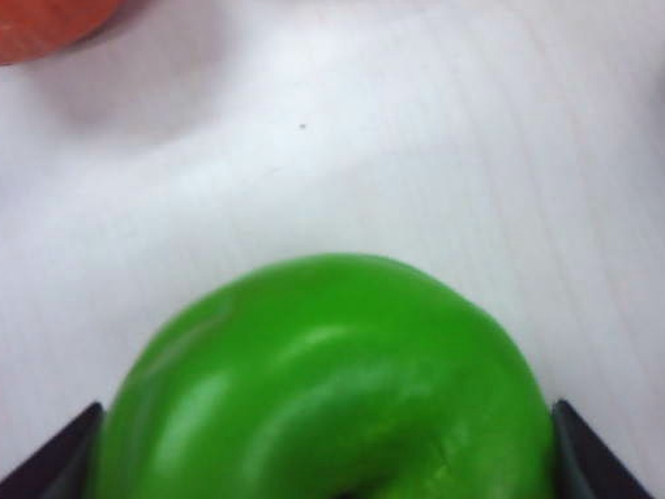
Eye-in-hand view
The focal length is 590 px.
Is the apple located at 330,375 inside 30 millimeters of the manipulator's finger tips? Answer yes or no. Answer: Yes
